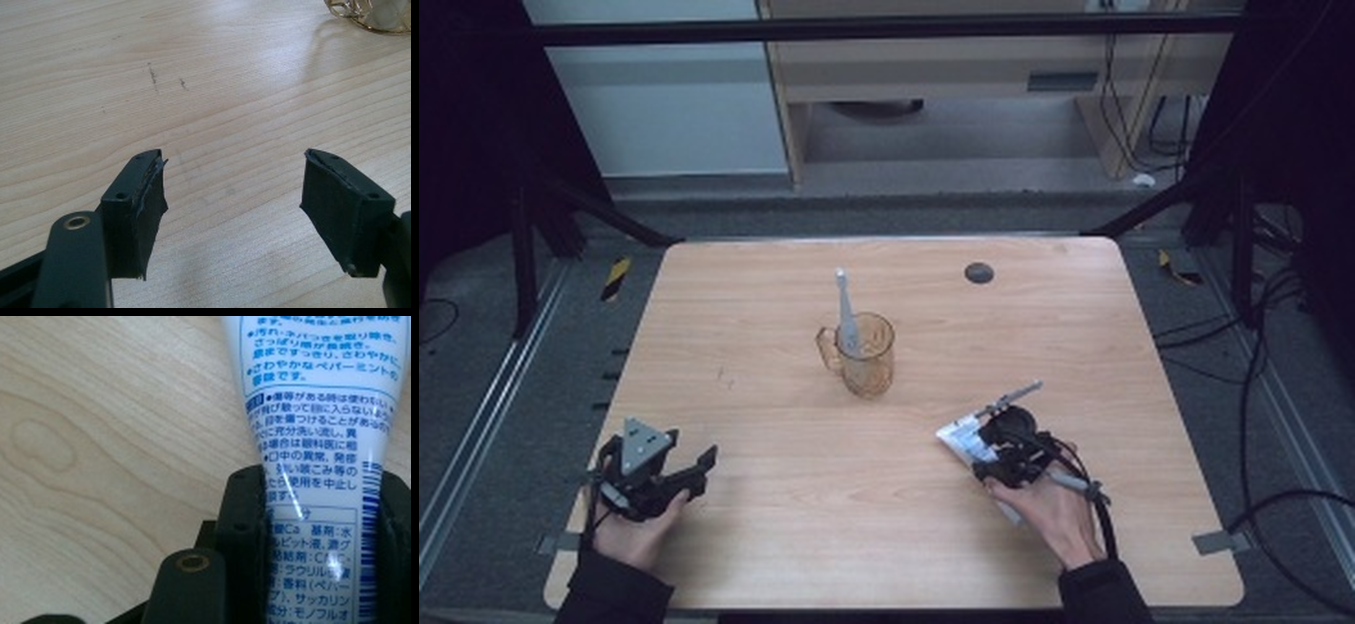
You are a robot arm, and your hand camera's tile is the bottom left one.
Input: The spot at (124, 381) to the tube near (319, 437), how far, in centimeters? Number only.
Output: 8
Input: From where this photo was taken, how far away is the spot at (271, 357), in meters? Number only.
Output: 0.09
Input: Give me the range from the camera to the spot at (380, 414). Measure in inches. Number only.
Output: 3
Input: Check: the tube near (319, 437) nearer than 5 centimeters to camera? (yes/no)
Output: No.
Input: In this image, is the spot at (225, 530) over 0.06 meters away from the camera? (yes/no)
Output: Yes.
